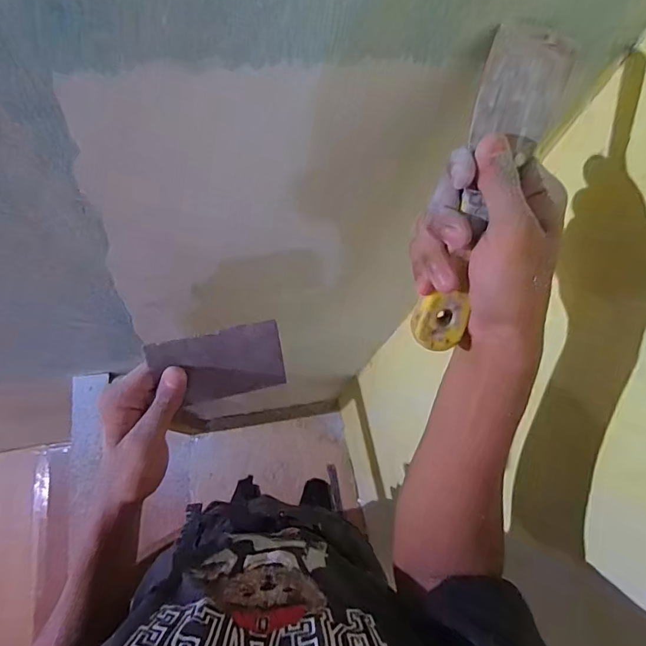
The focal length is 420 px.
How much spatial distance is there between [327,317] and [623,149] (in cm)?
134.4

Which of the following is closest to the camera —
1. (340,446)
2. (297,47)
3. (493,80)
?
(297,47)

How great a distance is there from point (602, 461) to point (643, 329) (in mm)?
123

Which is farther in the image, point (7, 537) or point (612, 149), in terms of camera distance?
point (7, 537)

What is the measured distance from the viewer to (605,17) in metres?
0.228

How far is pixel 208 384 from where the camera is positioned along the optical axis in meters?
1.588

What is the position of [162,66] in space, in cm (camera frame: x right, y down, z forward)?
(-8.3, -13.3, 20.4)

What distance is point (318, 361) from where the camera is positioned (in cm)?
163.3

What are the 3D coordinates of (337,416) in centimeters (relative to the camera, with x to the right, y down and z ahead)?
(5.0, 35.4, 161.5)

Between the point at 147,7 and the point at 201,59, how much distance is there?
3.4 centimetres

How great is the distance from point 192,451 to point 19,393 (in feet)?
2.440

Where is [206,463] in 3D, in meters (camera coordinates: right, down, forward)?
(-0.449, 0.534, 1.598)

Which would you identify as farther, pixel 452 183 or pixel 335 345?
pixel 335 345

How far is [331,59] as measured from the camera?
0.220m

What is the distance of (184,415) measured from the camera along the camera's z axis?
1562 mm

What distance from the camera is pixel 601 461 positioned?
0.354 m

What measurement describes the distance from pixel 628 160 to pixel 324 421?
145.0 centimetres

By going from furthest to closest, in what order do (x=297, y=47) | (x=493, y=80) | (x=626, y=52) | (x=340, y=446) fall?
(x=340, y=446)
(x=626, y=52)
(x=493, y=80)
(x=297, y=47)

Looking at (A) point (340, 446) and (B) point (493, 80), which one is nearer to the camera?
(B) point (493, 80)

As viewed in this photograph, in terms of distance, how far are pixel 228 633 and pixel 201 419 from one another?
4.526 ft

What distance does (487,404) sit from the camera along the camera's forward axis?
0.954 feet

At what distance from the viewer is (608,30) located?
23.7cm

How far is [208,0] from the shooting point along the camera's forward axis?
0.584 feet
